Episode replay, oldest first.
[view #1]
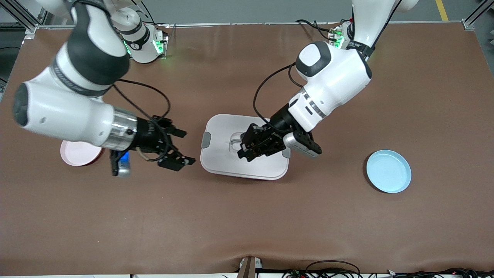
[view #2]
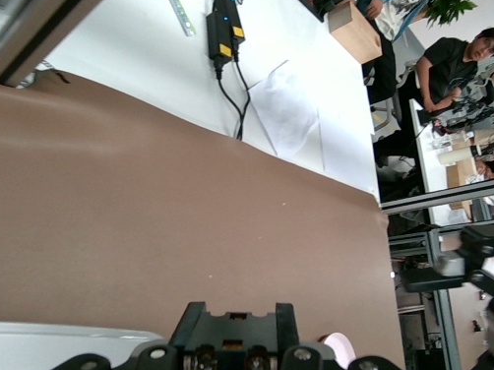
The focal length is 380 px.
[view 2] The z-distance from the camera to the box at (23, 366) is 30.8 centimeters.
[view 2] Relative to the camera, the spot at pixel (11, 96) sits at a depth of 48.6 centimeters.
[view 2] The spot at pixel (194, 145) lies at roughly 71.7 centimeters from the camera.
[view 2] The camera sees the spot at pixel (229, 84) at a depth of 85.9 centimeters.
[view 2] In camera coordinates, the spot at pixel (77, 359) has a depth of 11.2 centimeters.
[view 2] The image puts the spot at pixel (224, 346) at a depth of 12.1 centimeters.
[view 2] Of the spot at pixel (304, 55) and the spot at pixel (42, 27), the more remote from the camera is the spot at pixel (304, 55).
